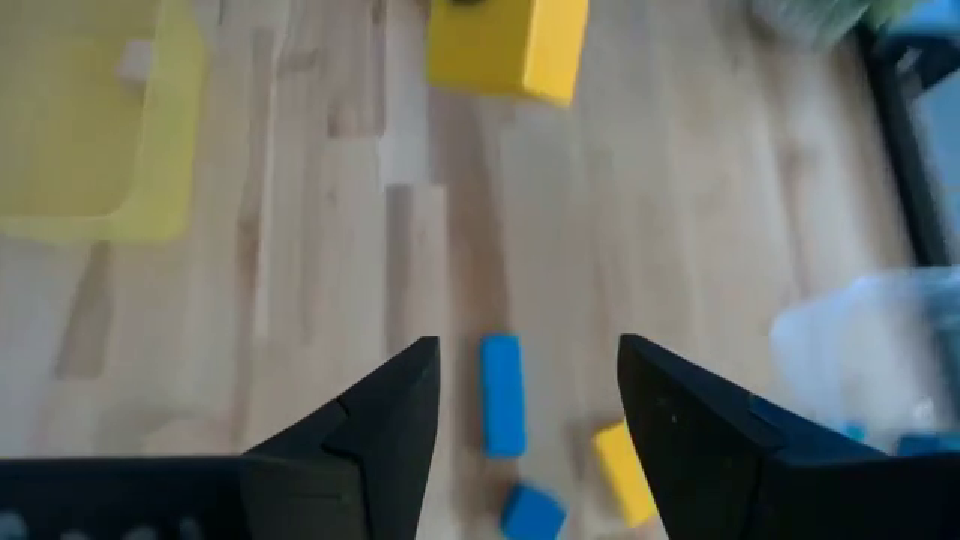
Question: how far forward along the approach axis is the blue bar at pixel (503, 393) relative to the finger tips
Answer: Looks like 17.4 cm.

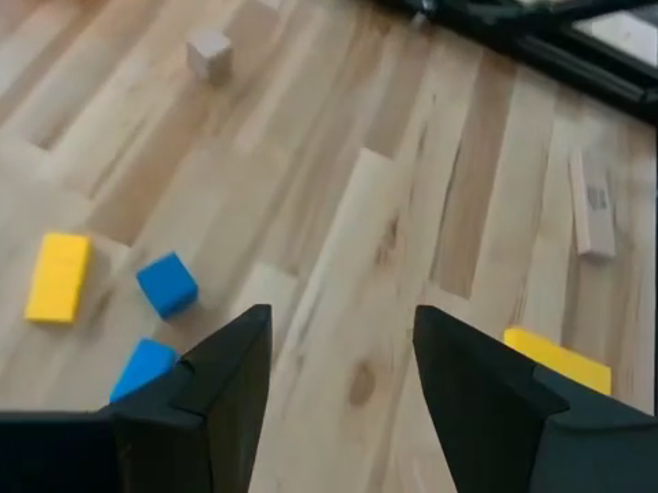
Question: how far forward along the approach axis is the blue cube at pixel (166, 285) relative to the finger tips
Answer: Looks like 17.2 cm.

